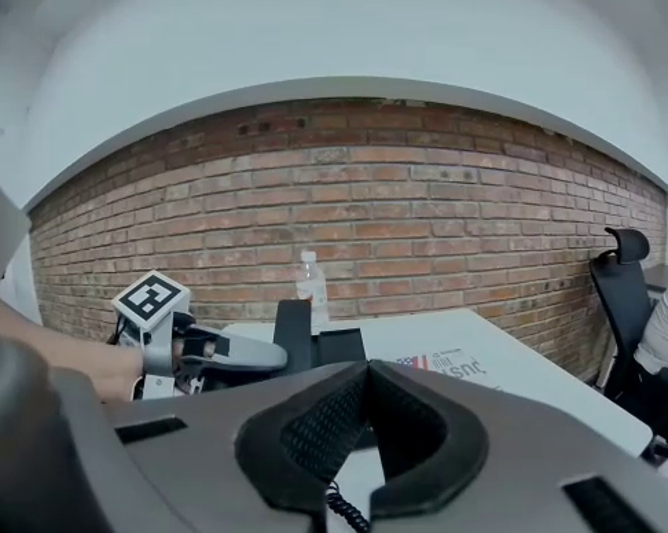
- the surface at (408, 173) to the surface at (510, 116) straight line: 451 millimeters
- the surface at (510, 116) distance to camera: 458 millimeters
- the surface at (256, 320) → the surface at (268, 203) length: 377 millimeters
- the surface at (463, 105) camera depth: 471 millimeters
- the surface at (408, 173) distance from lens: 574 millimeters
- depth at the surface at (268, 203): 622 millimeters
